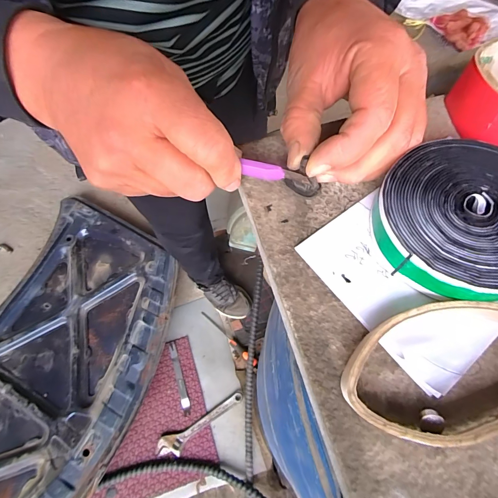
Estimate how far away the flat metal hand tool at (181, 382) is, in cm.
103.3
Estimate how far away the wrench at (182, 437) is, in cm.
95.6
